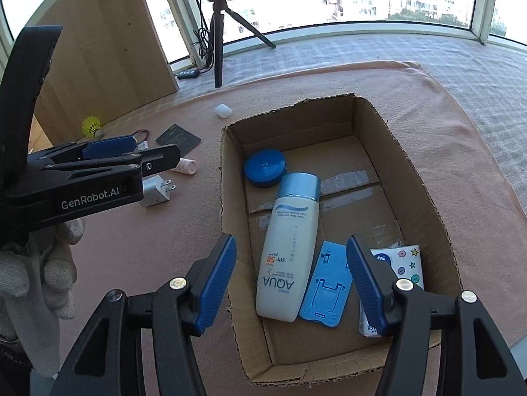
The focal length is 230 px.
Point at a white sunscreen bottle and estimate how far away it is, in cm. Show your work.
Position in the image: (288, 251)
Edge pixels: (264, 241), (313, 250)
Span in the image = sqrt((313 - 264)**2 + (250 - 241)**2) = 50 px
Actual span ~ 4.6 cm
Distance from the camera = focal length * actual span / span in the image = 230 * 4.6 / 50 = 21.2 cm
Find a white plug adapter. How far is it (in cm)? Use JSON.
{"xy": [157, 190], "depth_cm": 26.6}
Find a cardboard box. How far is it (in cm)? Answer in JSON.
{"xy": [338, 139], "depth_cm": 29.4}
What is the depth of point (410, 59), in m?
0.416
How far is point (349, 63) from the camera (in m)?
0.400
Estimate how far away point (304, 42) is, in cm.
50.9
